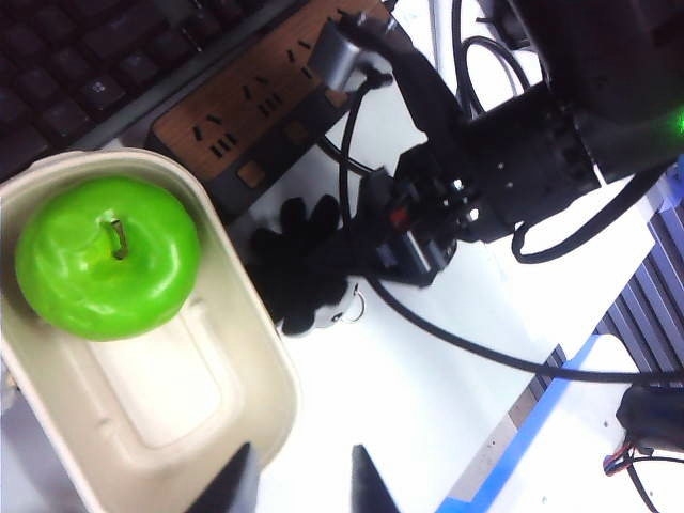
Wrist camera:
gap fingertips the small grey plush octopus @ [304, 274]: 7.7 in
